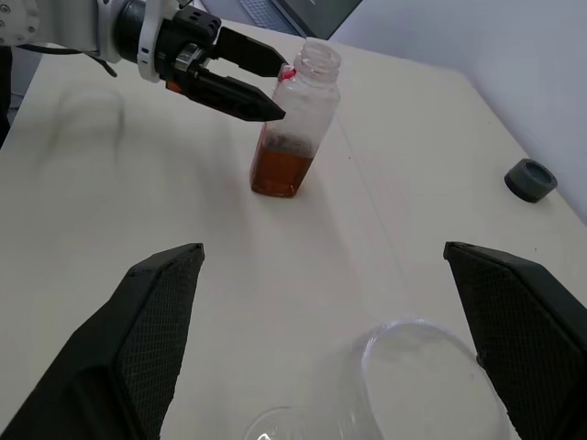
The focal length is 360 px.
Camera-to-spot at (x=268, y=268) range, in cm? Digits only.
34
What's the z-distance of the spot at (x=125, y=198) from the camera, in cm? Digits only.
34
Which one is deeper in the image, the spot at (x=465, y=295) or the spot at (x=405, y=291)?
spot at (x=405, y=291)
